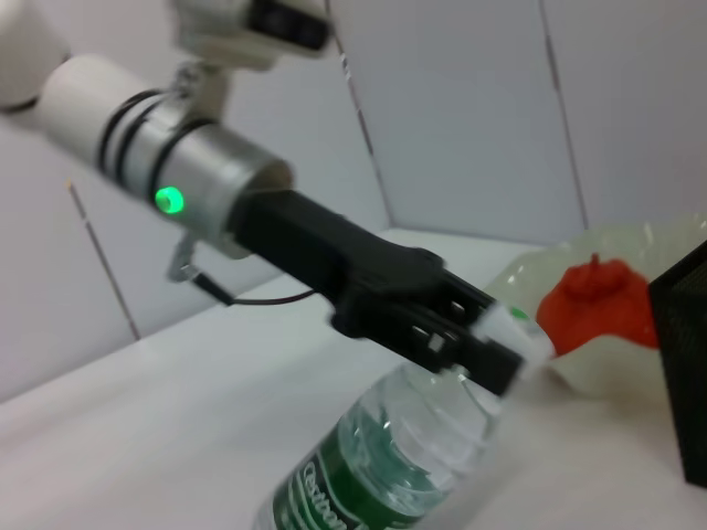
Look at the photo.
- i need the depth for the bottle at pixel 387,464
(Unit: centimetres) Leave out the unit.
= 30.0
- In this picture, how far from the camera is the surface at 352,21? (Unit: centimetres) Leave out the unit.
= 88.7
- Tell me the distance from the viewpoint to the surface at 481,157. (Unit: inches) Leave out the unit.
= 30.2
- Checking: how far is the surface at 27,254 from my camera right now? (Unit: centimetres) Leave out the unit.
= 81.2
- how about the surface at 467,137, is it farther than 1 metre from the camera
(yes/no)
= No.
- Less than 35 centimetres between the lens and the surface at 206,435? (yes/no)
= No.
